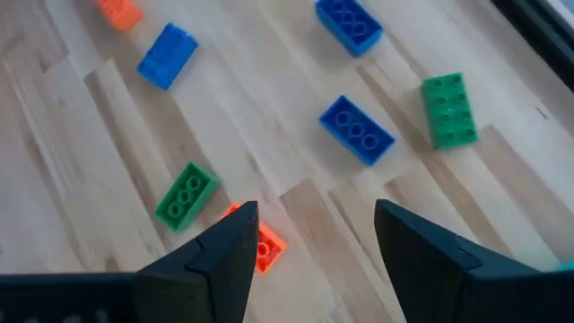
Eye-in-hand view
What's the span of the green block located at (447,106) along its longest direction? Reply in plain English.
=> I'd put the green block located at (447,106) at 6.1cm.
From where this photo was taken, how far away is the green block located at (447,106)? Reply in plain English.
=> It's 25.3cm away.
